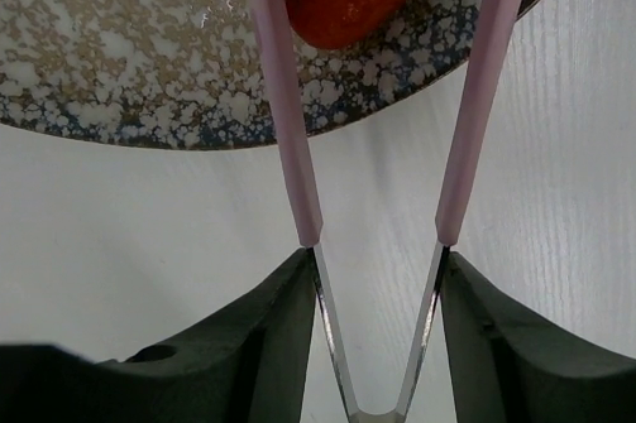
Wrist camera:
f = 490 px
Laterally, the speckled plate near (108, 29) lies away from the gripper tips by 8.2 centimeters left.
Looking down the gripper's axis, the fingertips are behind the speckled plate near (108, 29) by 4.9 centimeters.
